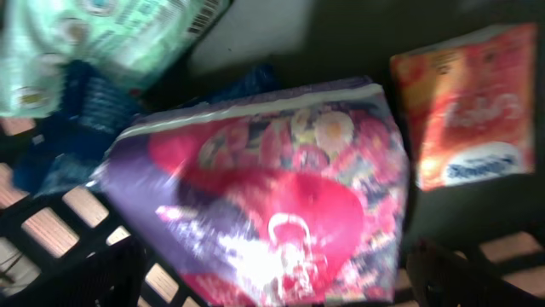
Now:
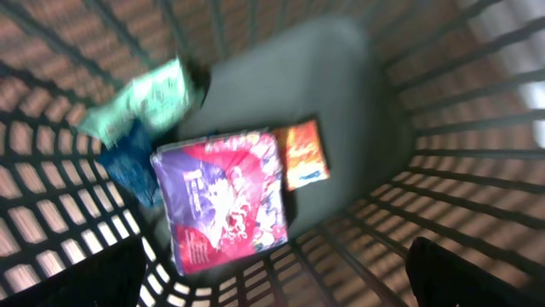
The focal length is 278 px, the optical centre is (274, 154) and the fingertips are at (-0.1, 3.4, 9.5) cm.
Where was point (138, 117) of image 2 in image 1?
[75, 56]
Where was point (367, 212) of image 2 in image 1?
out of view
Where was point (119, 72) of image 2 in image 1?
out of view
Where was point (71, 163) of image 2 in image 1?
out of view
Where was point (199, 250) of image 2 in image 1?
[230, 296]
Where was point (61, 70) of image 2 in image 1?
out of view
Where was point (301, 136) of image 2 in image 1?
[482, 74]
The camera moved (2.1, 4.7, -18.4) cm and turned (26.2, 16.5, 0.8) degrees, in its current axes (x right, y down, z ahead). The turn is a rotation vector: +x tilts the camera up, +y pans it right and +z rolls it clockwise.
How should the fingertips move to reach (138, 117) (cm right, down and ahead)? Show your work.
Match in image 1: (75, 56)
Lens distortion: small
Corrected for the turn = (75, 56) rotated by (-26.2, -16.5, -0.8) degrees = (-63, 183)
Parallax in x = -63 - 138 = -201 px
Pixels from centre = -63 - 274 = -337 px
Depth = (focal length * move right - pixels from centre * move ahead) / parallax = (278 * 2.1 - (-337) * (-18.4)) / (-201) = (583.8 - 6200.8) / (-201) = -5617 / (-201) = 27.9 cm
Right of the camera = (x - centre x) * depth / focal length = (138 - 274) * 27.9 / 278 = -13.6 cm
Down from the camera = (y - centre y) * depth / focal length = (117 - 154) * 27.9 / 278 = -3.7 cm
Offset = (right, down, depth) - fingertips = (-13.6, -3.7, 27.9) - (-0.1, 3.4, 9.5) = (-13.5, -7.1, 18.4) cm
If I closed now, would that point be between the fingertips? no
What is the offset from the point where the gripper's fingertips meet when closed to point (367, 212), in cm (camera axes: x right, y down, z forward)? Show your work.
Match in image 1: out of view, so can't triangulate
Depth by eye ~ 31.3 cm
Right of the camera = (x - centre x) * depth / focal length = (367 - 274) * 31.3 / 278 = 10.5 cm
Down from the camera = (y - centre y) * depth / focal length = (212 - 154) * 31.3 / 278 = 6.5 cm
Offset = (right, down, depth) - fingertips = (10.5, 6.5, 31.3) - (-0.1, 3.4, 9.5) = (10.6, 3.1, 21.8) cm
If I closed now, would that point be between the fingertips? no
